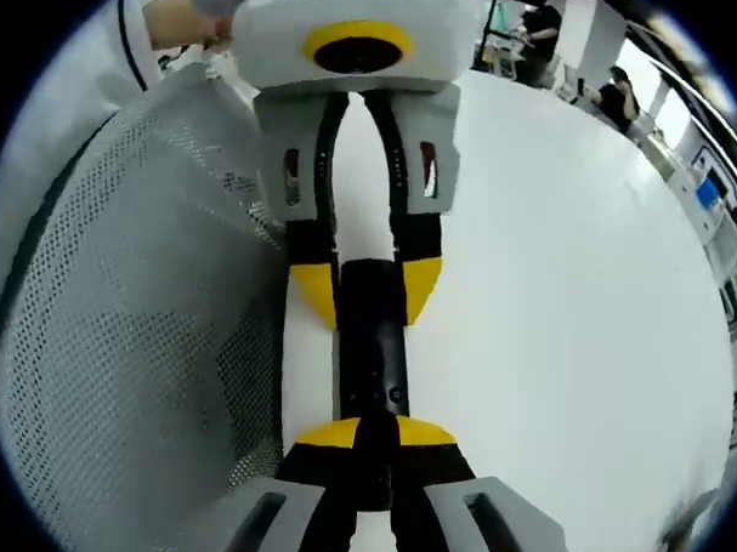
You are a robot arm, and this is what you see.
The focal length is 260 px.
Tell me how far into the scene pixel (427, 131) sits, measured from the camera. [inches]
3.8

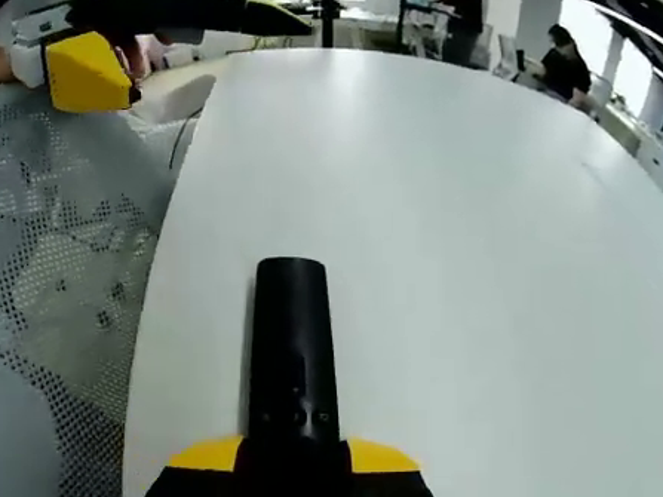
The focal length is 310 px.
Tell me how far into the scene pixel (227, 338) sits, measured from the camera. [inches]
5.8

